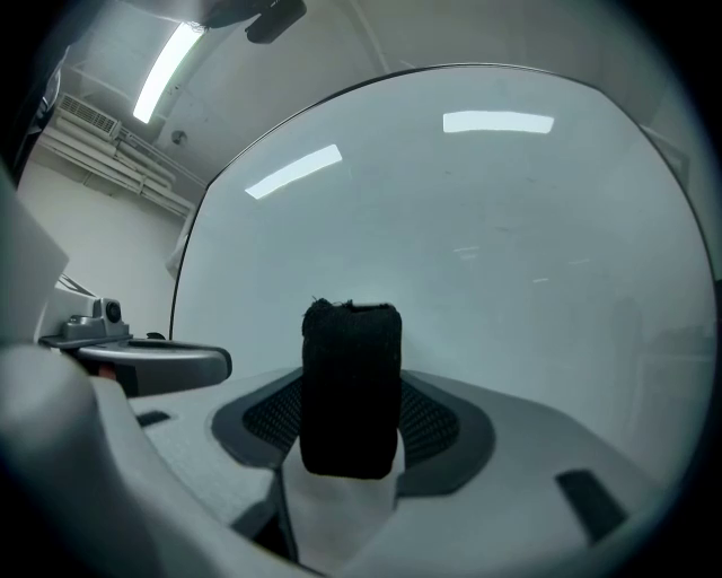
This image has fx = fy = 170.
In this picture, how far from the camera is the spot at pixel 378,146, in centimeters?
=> About 16.7cm.
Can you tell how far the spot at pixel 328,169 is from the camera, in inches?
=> About 7.3in.
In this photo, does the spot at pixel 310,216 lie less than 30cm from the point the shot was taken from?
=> Yep.
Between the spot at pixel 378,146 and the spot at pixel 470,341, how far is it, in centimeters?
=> About 22.0cm.
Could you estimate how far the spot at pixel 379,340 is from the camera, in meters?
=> About 0.087m.
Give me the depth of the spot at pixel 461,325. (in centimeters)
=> About 10.2cm.
